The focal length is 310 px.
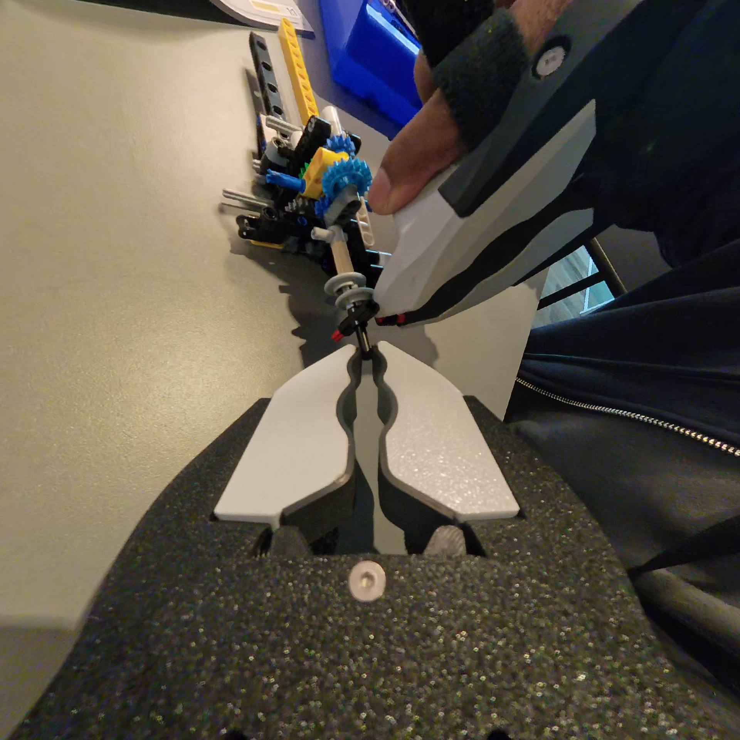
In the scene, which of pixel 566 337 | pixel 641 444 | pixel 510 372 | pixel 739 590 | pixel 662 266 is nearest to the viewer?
pixel 739 590

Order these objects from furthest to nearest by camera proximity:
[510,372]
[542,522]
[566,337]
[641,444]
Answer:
1. [566,337]
2. [510,372]
3. [641,444]
4. [542,522]

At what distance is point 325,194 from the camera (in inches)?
5.19

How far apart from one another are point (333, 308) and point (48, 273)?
11.4 cm

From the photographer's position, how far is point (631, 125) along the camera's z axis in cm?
9.0

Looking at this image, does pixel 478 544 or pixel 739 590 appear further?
pixel 739 590

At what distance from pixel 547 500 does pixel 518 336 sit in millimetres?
256

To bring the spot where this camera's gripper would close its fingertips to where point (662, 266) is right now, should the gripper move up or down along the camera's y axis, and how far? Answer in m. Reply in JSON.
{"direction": "up", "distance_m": 0.168}

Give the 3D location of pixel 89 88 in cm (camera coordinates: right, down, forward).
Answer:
(-12.2, -12.3, 13.5)

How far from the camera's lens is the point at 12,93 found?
0.118 meters

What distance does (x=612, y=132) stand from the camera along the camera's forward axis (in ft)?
0.299

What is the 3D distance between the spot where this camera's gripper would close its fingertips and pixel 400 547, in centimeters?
10.0

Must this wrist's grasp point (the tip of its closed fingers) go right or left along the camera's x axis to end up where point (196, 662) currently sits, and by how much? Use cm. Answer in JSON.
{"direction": "left", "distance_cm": 2.3}

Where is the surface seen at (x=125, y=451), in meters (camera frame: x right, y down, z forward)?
(-0.083, 0.028, 0.106)

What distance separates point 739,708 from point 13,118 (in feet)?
1.224

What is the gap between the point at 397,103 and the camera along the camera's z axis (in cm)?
25.5

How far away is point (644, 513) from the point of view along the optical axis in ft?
0.586

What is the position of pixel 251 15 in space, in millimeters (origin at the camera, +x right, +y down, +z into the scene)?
(-78, -233, 204)

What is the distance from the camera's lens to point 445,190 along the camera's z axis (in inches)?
3.85

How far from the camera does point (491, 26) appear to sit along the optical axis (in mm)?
79

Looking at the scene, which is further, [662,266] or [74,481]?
[662,266]

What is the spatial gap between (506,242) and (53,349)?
0.558 ft

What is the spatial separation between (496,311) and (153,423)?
0.268 meters

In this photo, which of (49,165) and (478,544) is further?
(49,165)

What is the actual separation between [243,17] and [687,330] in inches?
14.03

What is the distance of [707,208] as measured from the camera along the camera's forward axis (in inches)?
8.94

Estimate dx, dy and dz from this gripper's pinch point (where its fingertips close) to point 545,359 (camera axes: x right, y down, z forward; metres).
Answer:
(0.165, 0.000, 0.147)
